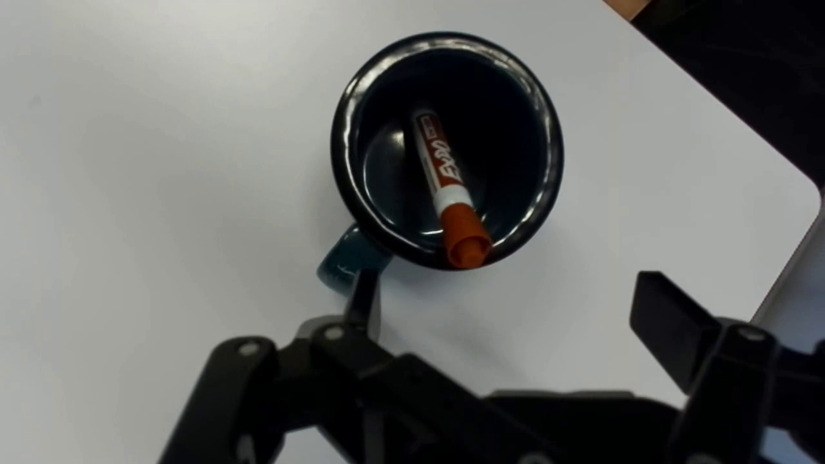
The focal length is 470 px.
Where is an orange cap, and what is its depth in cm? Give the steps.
Pixel: (468, 242)
Opposite edges: (456, 203), (474, 267)
Span in pixels = √((474 − 456)² + (267 − 203)²) = 66 px
Physical span ≈ 3.0 cm
Depth = focal length × physical span / span in pixels = 470 × 3.0 / 66 = 21.4 cm
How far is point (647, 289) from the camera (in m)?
0.15
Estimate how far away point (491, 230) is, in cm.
23.2
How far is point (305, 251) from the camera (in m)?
0.29
